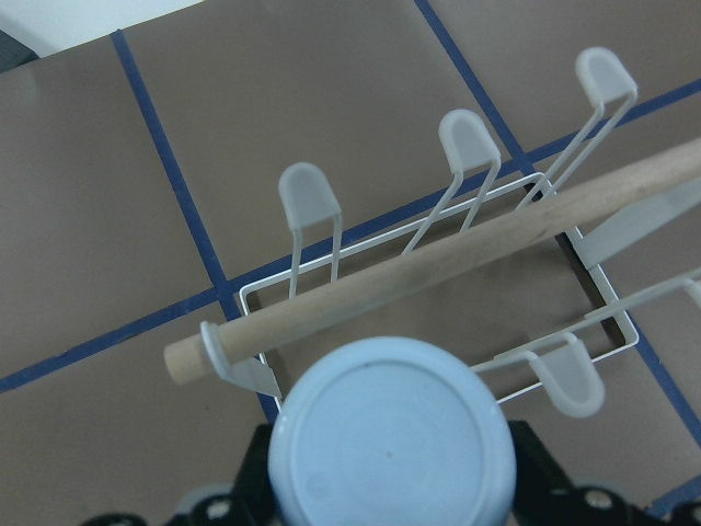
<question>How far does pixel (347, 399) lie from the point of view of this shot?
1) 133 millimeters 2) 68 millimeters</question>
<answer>1) 133 millimeters</answer>
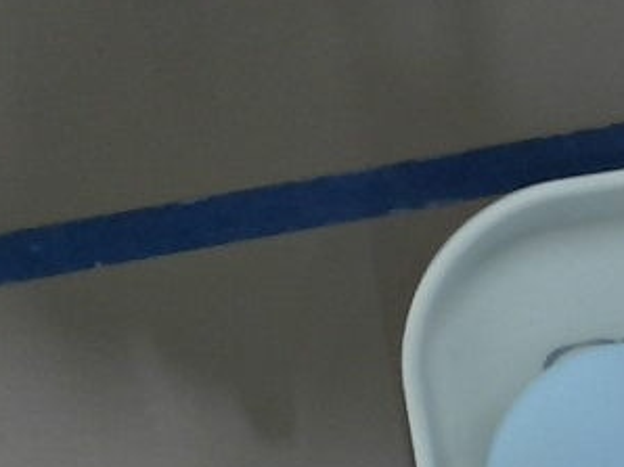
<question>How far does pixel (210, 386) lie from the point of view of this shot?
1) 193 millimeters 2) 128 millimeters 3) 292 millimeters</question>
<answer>1) 193 millimeters</answer>
